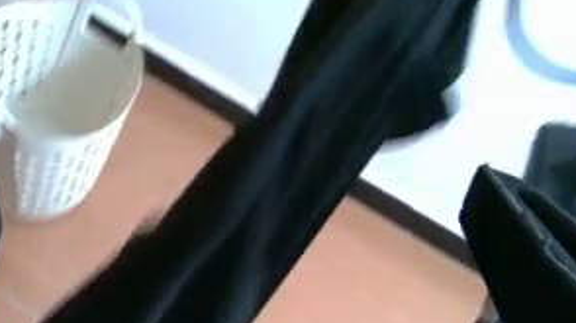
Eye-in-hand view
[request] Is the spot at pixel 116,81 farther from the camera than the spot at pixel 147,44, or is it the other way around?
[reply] The more distant is the spot at pixel 147,44.
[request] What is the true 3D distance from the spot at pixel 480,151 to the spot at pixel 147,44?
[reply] About 0.96 m, straight-line.
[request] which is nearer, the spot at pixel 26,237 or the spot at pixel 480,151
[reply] The spot at pixel 26,237 is in front.
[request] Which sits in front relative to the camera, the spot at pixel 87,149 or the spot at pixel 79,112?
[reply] That's the spot at pixel 87,149.
